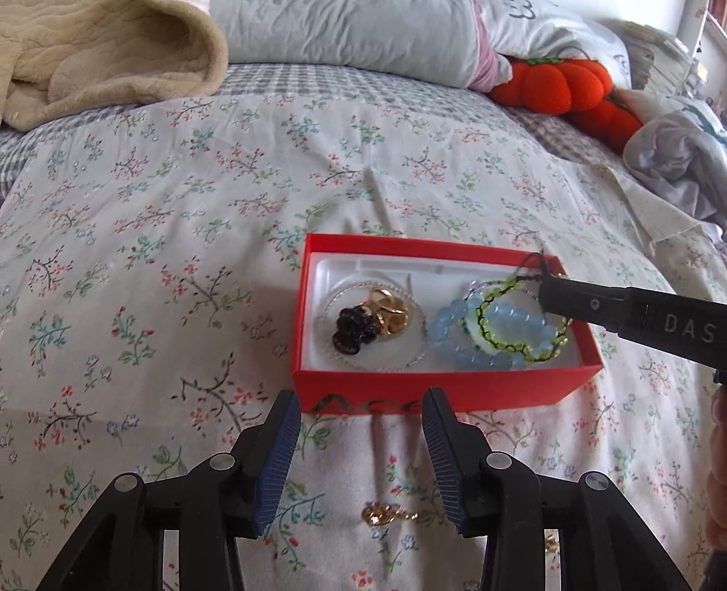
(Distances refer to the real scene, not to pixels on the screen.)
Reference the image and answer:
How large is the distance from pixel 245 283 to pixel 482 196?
309 mm

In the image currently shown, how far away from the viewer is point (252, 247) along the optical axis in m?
0.258

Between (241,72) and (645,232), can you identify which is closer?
(645,232)

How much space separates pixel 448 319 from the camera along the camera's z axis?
19.2 centimetres

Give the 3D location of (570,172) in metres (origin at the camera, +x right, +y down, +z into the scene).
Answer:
(0.346, -0.223, 0.451)

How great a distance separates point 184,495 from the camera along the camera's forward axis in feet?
0.201

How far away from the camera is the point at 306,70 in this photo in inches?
20.91

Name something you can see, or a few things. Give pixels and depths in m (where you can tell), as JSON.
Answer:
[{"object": "green bead bracelet", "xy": [523, 318]}, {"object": "gold ring", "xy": [390, 312]}, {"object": "red jewelry box", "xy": [500, 389], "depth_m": 0.172}, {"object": "blue bead bracelet", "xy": [459, 328]}]

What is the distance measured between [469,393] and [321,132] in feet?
1.137

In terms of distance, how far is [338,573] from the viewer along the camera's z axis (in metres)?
0.134

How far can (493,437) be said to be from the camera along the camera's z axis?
0.188 m

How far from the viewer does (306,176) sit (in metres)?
0.361

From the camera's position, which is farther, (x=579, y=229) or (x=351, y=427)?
(x=579, y=229)

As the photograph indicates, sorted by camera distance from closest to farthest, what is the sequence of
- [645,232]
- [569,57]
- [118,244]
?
[118,244], [645,232], [569,57]

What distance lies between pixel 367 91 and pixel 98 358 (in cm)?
51.2

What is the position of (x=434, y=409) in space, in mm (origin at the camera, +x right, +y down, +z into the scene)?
(21, 31, 97)

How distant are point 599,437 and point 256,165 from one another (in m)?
0.438

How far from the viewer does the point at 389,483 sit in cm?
17.3
